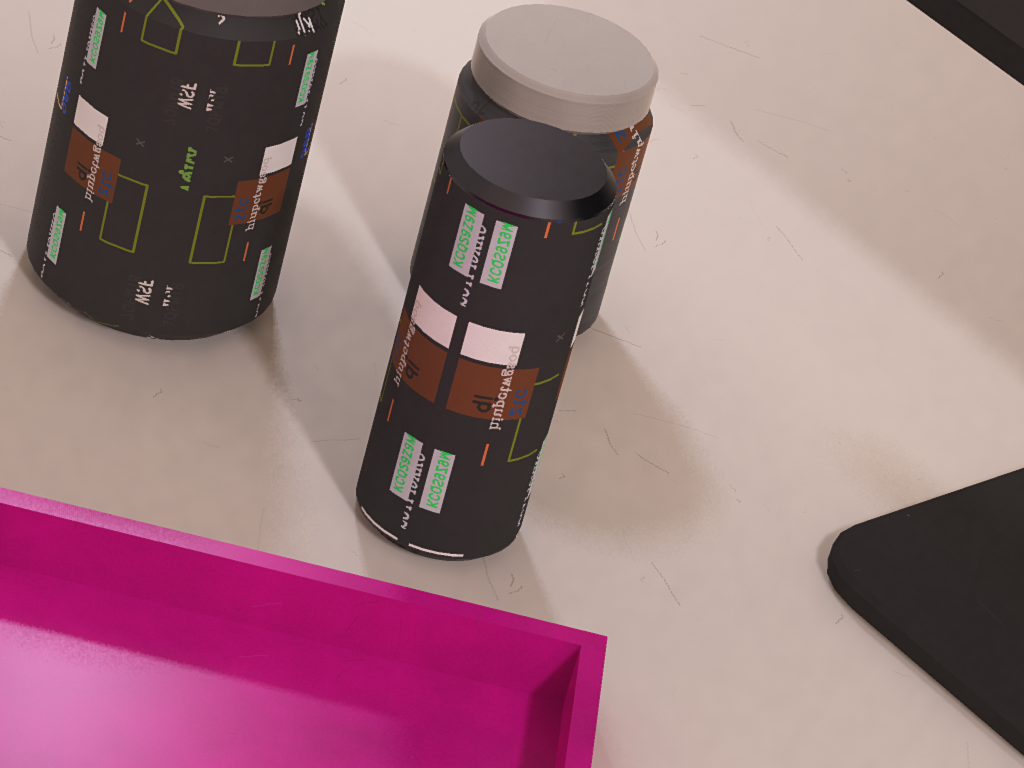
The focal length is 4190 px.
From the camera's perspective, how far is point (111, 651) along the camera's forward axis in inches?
47.89

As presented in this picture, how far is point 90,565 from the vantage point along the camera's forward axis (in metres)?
1.235

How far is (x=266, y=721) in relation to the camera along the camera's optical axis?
47.49 inches

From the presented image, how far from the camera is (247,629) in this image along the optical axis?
4.067 ft

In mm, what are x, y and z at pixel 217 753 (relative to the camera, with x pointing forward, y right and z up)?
(1189, -84, -105)

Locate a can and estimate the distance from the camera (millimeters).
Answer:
(484, 337), 1246 millimeters

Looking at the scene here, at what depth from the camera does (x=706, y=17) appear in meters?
1.633

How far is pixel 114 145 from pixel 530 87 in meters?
0.136

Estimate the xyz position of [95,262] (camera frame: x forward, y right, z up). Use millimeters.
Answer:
(1342, -134, 39)

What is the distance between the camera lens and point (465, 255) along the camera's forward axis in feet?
4.052

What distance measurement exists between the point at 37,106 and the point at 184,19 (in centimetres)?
18.4

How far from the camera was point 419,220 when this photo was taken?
1459mm

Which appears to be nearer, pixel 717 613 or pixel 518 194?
pixel 518 194

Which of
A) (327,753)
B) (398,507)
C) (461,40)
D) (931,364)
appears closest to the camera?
(327,753)

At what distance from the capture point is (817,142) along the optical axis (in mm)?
1571

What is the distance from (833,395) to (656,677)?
189mm

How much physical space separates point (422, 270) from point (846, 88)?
39.9 cm

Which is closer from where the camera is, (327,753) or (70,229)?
(327,753)
